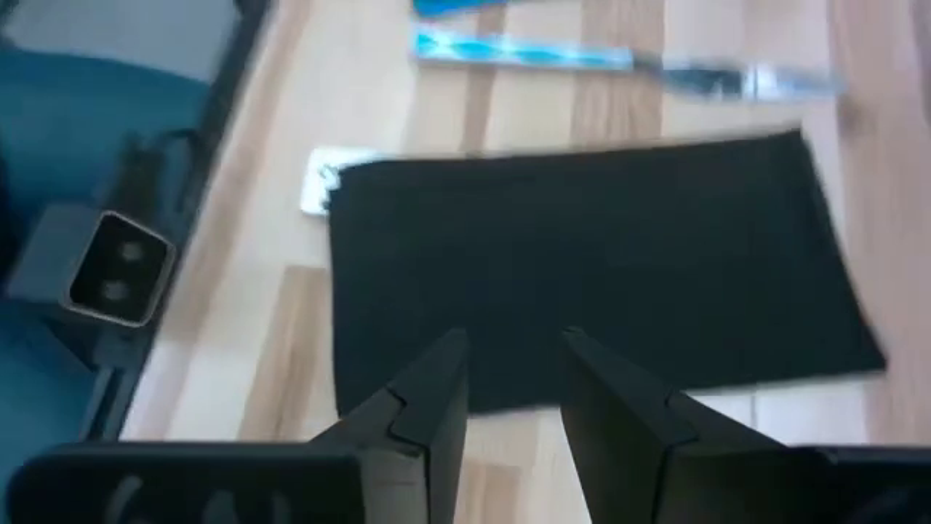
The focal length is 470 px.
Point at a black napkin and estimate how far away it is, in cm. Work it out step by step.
Pixel: (661, 246)
Edges: (335, 293), (840, 257)
Size in pixels = sqrt((840 - 335)^2 + (293 - 257)^2) = 506 px
Actual size: about 23.1 cm
Distance from the camera = focal length * actual size / size in pixels = 470 * 23.1 / 506 = 21.5 cm
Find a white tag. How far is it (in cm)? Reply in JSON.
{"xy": [330, 159], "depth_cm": 24.7}
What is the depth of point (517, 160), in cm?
23.7
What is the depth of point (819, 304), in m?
0.207
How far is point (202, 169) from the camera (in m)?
0.250
